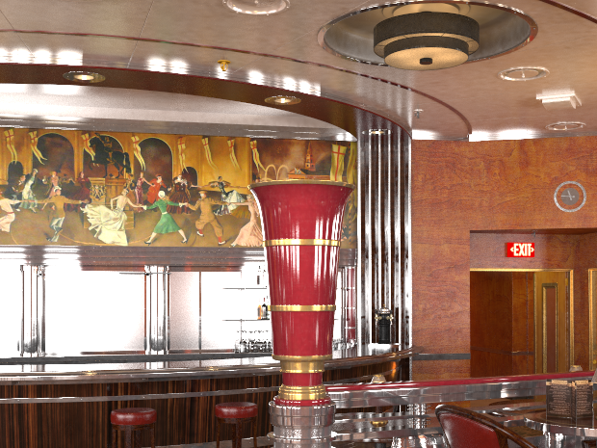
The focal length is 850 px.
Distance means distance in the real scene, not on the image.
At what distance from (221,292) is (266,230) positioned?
294 inches

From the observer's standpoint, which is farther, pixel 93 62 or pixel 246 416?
pixel 93 62

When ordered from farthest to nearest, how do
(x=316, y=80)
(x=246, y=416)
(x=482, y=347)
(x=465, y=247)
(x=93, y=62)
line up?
(x=482, y=347), (x=465, y=247), (x=316, y=80), (x=93, y=62), (x=246, y=416)

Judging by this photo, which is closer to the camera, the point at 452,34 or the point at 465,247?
the point at 452,34

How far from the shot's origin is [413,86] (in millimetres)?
8116

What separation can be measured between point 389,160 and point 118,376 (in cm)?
492

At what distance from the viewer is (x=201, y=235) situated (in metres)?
10.2

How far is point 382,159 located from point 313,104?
212 cm

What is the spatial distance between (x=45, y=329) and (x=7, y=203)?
4.92 feet

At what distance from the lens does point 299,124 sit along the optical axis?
10471 millimetres

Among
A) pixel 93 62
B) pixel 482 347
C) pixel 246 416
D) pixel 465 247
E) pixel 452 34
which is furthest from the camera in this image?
pixel 482 347

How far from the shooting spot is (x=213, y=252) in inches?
400

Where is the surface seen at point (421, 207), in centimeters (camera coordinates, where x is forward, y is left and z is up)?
(1045, -150, 20)

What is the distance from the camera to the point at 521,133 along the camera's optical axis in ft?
34.1

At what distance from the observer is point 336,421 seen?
3351mm

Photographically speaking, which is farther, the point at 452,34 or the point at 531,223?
the point at 531,223

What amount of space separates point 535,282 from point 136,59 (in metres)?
7.13

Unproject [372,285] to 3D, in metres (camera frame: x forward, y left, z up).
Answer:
(10.38, -0.90, -0.75)

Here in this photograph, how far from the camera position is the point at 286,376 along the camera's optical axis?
298 centimetres

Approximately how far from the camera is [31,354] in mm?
9692

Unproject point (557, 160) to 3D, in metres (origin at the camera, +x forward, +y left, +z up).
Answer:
(10.34, -3.14, 0.77)

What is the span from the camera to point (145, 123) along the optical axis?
10102 mm

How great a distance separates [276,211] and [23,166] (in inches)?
298
